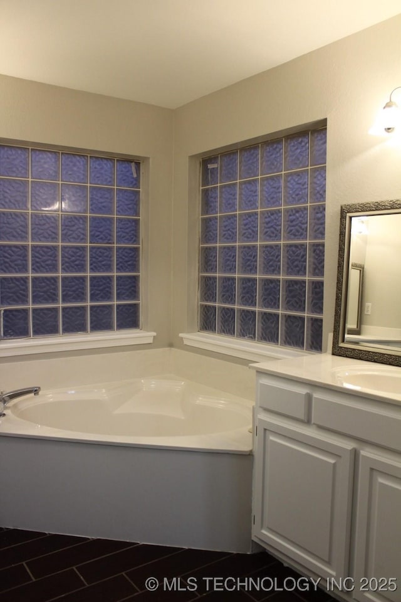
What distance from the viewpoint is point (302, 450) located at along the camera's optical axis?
6.80 ft

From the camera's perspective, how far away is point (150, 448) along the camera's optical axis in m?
2.45

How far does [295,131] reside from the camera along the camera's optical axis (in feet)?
9.48

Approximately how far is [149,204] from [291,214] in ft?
3.64

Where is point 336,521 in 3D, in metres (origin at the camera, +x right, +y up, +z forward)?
(0.51, -0.83, 1.94)

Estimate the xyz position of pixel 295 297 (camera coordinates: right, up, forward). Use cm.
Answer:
(55, 2, 301)

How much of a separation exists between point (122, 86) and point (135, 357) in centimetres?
178

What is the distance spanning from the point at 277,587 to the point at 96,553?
0.84 meters

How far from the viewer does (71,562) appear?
7.57 feet

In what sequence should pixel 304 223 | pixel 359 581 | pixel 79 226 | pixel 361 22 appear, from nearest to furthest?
pixel 359 581
pixel 361 22
pixel 304 223
pixel 79 226

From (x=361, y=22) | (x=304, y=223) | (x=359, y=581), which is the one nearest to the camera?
(x=359, y=581)

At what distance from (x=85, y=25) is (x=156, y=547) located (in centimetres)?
247

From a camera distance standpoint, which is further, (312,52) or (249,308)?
(249,308)

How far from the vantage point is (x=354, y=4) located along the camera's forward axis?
2.17 m

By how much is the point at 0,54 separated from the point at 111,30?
2.30 feet

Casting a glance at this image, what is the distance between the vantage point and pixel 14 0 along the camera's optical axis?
217cm

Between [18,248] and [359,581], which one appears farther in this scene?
[18,248]

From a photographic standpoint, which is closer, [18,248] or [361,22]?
[361,22]

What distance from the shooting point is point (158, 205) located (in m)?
3.69

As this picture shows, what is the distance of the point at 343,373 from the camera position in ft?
7.20

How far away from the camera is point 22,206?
328 centimetres

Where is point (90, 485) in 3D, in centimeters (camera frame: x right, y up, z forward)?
(-54, -90, 252)

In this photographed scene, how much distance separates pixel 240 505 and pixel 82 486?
78 cm
